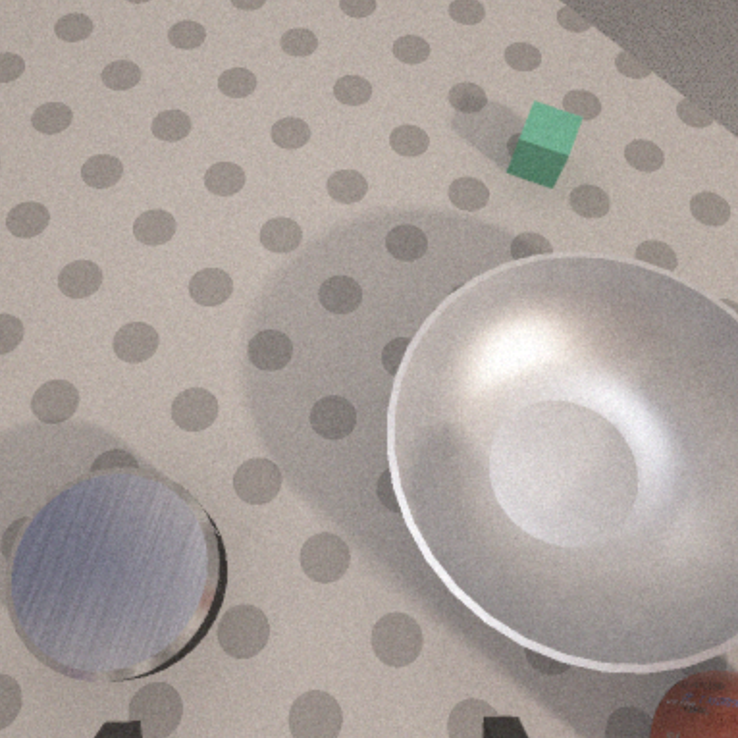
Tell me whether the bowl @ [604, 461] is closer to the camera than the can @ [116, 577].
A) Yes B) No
B
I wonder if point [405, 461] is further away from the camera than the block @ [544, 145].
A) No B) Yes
A
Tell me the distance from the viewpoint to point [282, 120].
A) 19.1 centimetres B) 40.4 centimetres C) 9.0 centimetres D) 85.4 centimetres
B
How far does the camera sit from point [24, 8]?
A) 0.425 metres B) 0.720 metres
A
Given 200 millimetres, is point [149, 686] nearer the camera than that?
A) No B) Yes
A
